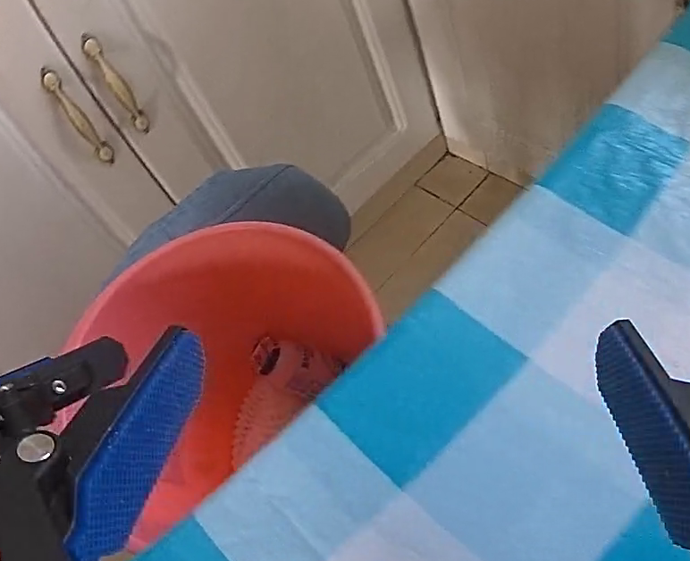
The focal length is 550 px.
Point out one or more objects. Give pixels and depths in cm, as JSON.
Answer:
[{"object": "table", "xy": [492, 486], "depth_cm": 14.8}]

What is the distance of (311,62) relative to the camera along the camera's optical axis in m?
0.653

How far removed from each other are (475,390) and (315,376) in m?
0.293

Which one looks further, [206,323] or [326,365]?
[326,365]

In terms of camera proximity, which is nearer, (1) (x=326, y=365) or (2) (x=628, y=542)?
(2) (x=628, y=542)

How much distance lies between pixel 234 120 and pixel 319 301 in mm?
347

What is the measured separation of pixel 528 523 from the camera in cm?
13.8

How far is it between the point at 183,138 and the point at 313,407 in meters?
0.496

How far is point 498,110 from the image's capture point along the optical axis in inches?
28.75

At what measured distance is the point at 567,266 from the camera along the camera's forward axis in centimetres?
17.7

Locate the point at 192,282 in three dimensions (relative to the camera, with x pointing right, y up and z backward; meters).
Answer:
(-0.107, -0.004, -0.380)

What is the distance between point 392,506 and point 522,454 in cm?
4.0

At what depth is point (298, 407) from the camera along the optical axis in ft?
1.525

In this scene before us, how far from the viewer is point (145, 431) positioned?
9.4cm

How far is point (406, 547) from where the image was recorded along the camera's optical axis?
0.146m

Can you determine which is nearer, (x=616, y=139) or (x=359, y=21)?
(x=616, y=139)

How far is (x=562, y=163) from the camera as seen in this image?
0.657 feet

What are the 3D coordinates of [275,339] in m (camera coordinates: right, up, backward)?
(-0.056, -0.049, -0.443)
